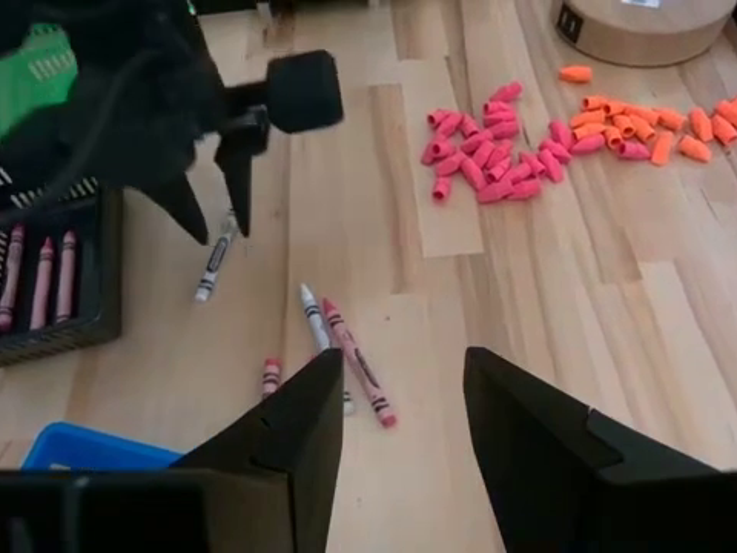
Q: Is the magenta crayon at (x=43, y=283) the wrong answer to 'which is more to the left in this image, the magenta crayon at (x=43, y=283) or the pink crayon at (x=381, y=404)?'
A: no
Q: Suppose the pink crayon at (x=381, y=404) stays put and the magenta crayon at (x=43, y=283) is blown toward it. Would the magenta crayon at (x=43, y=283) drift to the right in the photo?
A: yes
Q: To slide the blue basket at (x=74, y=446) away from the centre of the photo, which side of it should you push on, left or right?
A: right
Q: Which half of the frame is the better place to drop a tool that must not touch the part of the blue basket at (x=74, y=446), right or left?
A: right
